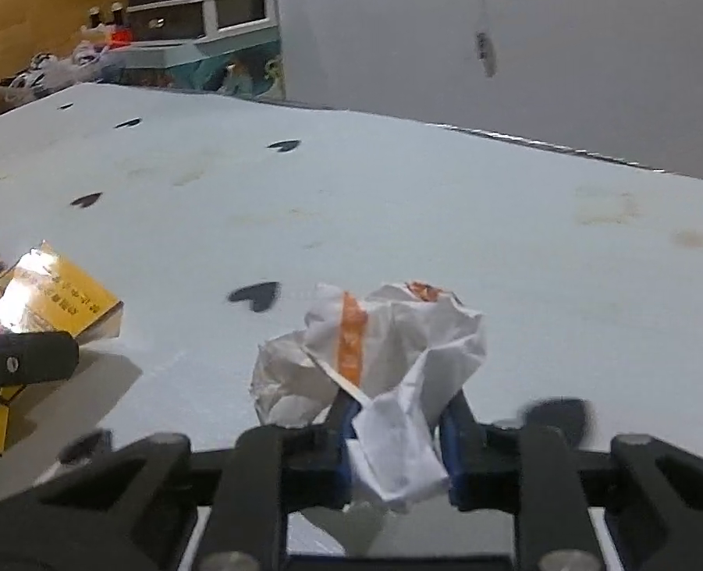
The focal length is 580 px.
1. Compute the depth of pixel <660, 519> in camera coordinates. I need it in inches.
Depth: 2.4 inches.
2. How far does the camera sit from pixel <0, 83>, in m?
About 1.240 meters.
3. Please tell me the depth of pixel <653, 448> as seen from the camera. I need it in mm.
Somewhere near 82 millimeters.
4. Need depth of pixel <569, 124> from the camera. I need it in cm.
Close to 92.6 centimeters.
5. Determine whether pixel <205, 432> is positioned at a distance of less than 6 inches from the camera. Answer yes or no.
no
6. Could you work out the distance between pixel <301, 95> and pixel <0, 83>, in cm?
Looks like 80.6 centimeters.
